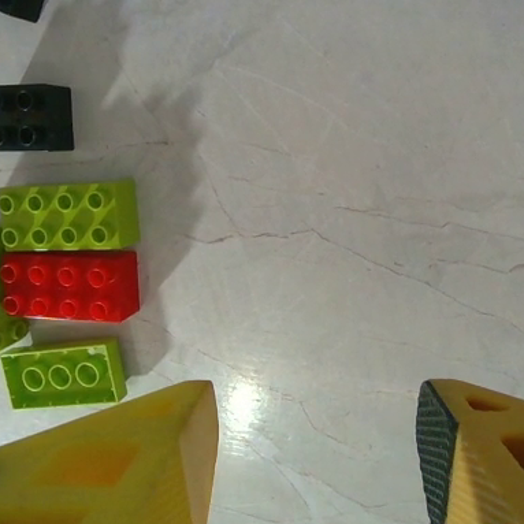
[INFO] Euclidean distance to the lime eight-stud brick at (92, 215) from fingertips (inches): 8
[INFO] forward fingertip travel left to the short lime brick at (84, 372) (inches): 6
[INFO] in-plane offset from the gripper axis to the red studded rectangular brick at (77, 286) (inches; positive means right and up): [-4, -3]
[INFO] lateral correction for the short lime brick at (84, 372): left
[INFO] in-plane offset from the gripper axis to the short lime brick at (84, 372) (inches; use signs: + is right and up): [-5, -5]
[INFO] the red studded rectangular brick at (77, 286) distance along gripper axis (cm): 15
